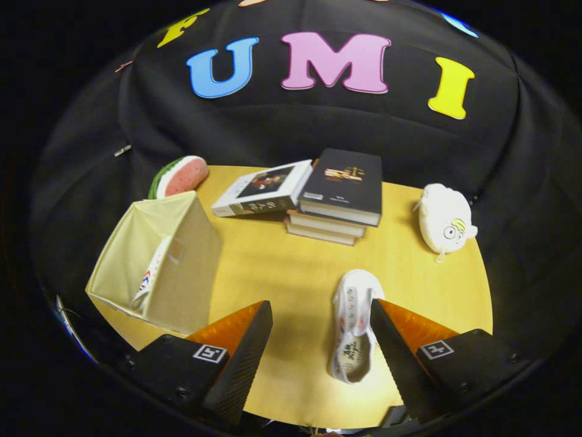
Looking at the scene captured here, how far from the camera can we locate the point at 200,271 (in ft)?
1.179

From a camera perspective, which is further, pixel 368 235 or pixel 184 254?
pixel 368 235

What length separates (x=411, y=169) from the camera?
2.331ft

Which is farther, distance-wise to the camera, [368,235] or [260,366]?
[368,235]

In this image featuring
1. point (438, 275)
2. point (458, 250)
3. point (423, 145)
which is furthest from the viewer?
point (423, 145)

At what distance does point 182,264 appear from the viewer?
30.1 cm

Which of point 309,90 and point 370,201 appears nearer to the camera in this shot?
point 370,201

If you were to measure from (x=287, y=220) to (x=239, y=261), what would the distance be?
15.6cm

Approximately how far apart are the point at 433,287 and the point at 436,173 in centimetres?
64.4

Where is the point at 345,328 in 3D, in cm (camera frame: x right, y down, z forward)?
(7.3, 18.1, 23.7)

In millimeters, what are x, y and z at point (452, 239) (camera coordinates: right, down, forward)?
(360, 51, 338)

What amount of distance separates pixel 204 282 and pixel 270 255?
0.164m

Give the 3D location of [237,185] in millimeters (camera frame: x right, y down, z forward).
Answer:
(-169, -118, 600)

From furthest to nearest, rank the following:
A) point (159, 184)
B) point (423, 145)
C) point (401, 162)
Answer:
point (401, 162) > point (423, 145) > point (159, 184)

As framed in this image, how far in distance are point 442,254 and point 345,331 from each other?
324 millimetres

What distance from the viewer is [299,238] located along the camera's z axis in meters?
0.471

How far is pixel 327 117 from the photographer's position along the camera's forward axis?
2.102ft

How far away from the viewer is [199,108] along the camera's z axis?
0.679 m

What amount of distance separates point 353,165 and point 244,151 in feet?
1.746

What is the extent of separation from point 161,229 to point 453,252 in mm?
726

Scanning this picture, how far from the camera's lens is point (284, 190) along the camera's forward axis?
0.426 meters

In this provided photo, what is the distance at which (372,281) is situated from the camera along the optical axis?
30.9 cm

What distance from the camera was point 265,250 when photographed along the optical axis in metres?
0.456
